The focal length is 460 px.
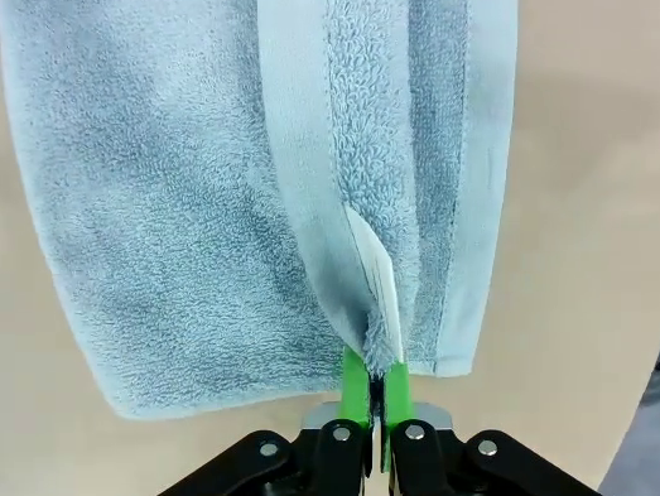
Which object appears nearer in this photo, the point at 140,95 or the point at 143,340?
the point at 140,95

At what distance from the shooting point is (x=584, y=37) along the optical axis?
13.0cm

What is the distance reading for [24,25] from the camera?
123mm

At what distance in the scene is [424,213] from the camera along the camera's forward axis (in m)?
0.153

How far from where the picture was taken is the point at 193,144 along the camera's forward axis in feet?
0.467

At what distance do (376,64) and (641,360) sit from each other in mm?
199

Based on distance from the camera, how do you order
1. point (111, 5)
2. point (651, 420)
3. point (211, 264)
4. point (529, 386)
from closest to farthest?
1. point (111, 5)
2. point (211, 264)
3. point (529, 386)
4. point (651, 420)

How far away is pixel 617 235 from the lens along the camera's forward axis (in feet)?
0.535

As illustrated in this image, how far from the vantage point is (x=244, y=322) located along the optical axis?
0.170 meters

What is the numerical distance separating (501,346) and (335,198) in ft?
0.346

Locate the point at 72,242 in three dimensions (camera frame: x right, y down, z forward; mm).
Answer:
(-99, -2, 157)

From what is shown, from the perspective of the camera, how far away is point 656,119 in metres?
0.141

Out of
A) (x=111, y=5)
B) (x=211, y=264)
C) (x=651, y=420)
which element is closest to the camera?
(x=111, y=5)

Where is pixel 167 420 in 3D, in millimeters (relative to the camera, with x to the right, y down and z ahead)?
(-80, 83, 200)

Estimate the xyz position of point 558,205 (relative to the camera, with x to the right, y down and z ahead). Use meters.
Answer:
(0.086, -0.017, 0.157)

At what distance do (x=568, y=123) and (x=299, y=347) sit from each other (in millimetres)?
132

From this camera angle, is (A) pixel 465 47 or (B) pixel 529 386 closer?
(A) pixel 465 47

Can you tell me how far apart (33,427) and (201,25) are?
0.748 ft

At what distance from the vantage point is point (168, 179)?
14.7 centimetres

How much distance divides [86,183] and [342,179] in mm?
93

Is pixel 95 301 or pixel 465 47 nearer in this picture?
pixel 465 47

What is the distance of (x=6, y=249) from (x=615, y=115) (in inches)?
9.80

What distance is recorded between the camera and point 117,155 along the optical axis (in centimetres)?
14.4
